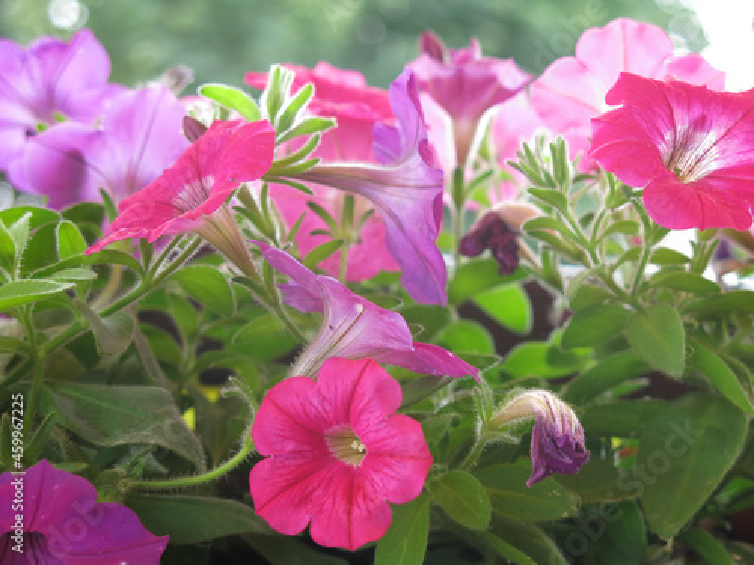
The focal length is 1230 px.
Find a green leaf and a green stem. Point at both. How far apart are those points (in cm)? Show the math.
Green leaf: pixel (122, 416), depth ≈ 37.2 cm
Green stem: pixel (204, 475), depth ≈ 35.1 cm
Gap across the image ≈ 3.1 cm
Depth gap = 37.2 - 35.1 = 2.1 cm
Total distance = √(gap across the image² + depth gap²) = √(3.1² + 2.1²) = 3.7 cm
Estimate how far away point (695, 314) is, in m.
0.423
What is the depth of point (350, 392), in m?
0.325
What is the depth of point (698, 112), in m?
0.363
